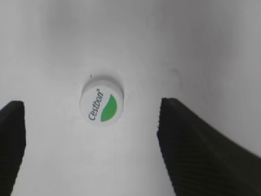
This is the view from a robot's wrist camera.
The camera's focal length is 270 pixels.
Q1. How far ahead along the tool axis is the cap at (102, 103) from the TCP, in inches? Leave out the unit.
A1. 2.3

